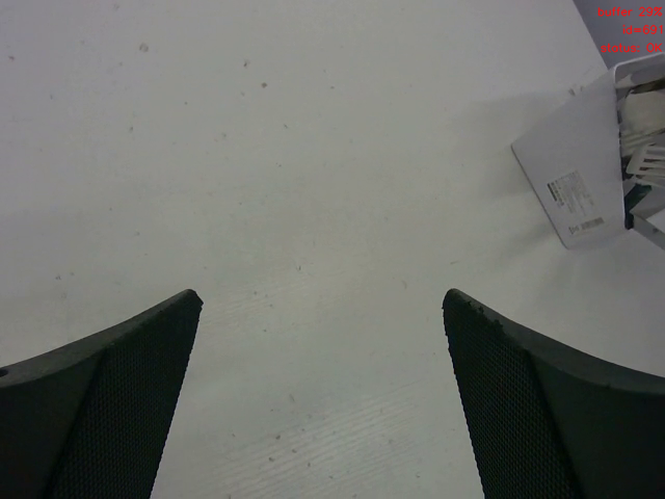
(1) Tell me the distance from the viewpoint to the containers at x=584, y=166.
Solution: 40.7 cm.
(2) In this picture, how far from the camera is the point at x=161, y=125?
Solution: 34.2 cm.
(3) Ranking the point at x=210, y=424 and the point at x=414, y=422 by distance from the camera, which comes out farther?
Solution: The point at x=414, y=422.
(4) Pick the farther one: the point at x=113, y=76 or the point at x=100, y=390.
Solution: The point at x=113, y=76.
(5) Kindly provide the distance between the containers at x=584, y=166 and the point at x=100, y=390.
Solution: 45.4 cm.
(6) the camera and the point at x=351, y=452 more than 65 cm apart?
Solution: No.
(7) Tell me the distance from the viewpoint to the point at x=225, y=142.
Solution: 35.8 cm.
